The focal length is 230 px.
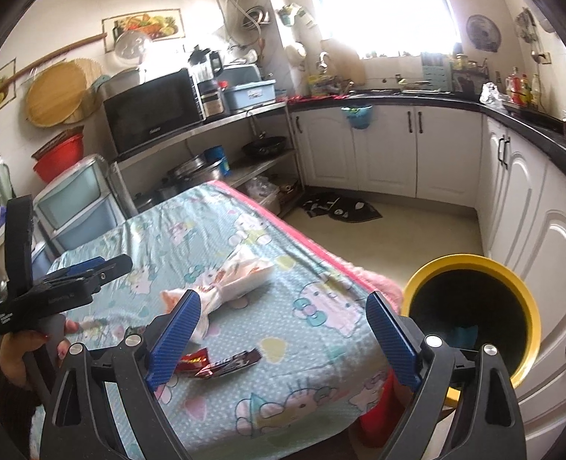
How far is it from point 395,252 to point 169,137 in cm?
122.0

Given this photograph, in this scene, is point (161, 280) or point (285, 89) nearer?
point (161, 280)

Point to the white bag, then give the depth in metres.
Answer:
[233,282], 0.295 metres

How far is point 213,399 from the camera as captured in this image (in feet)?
0.60

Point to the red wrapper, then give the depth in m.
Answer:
[191,360], 0.219 m

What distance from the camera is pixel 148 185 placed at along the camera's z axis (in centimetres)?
114.6

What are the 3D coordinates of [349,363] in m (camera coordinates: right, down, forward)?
(0.070, 0.139, 0.201)

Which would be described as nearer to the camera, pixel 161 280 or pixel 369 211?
pixel 161 280

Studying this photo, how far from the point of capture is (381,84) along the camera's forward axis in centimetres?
140.2

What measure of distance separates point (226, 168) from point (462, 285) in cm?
131.7

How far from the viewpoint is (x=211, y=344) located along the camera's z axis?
0.823 feet

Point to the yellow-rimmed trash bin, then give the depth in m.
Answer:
(470,264), 0.299 m

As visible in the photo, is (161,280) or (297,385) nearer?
(297,385)

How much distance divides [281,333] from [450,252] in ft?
3.69

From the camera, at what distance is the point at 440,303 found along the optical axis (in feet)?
1.15

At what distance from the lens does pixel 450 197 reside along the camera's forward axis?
3.636 ft

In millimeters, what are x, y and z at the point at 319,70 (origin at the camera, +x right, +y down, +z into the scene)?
(261, -1151, 1324)

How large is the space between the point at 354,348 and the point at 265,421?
0.400 feet

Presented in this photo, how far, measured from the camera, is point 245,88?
116.7cm

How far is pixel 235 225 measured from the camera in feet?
1.54

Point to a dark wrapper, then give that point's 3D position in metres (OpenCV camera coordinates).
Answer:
[232,362], at (-0.054, 0.139, 0.205)
